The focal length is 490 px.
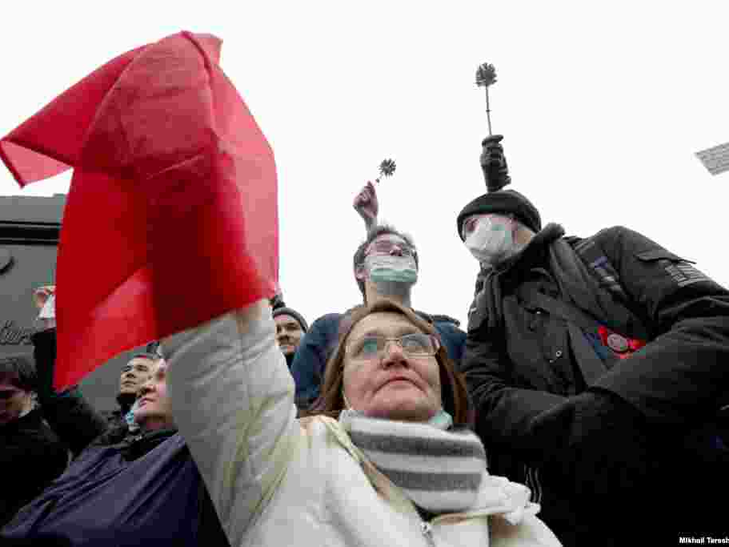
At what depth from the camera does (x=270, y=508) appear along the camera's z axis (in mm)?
1127

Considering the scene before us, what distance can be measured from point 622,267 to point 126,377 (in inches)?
101

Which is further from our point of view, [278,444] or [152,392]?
[152,392]

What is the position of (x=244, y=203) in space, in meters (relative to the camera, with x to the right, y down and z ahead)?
(-0.29, -0.17, 1.20)

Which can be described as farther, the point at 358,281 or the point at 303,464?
the point at 358,281

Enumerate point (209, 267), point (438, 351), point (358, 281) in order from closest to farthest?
point (209, 267), point (438, 351), point (358, 281)

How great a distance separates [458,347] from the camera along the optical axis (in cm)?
251

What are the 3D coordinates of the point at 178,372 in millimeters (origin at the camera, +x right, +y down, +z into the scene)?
(-395, 212, 1059)

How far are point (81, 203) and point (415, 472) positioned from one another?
1.08m

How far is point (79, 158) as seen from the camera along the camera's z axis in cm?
115

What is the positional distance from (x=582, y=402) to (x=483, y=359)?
615mm

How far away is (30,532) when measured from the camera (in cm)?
125

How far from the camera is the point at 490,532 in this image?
143 centimetres

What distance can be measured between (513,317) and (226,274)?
4.68 feet

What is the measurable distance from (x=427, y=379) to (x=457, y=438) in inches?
10.8

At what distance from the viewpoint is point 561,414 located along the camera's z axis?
1.51 m

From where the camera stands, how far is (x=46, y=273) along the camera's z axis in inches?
194

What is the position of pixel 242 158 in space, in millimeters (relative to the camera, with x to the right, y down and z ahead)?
(-304, -287, 1234)

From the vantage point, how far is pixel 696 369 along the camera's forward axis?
142 centimetres

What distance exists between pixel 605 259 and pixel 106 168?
1.79m

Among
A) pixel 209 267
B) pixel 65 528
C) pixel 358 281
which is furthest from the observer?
pixel 358 281

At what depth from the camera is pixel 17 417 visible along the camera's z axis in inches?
103
